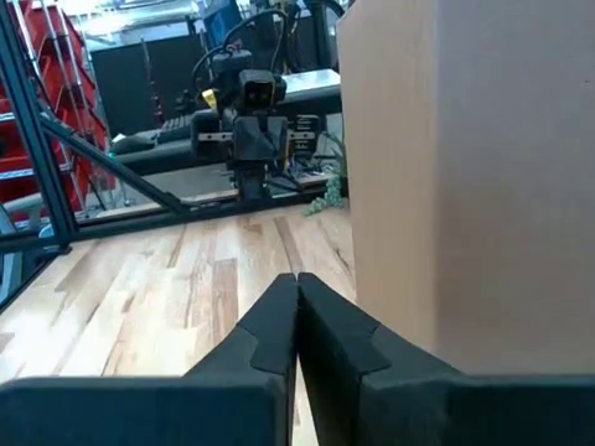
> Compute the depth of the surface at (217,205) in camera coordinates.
703 mm.
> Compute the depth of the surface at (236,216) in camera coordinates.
692 mm.
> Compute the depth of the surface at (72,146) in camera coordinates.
642 mm.
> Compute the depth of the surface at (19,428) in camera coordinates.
33 mm.
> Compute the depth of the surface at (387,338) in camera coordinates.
71 mm.
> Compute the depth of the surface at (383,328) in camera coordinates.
75 mm.
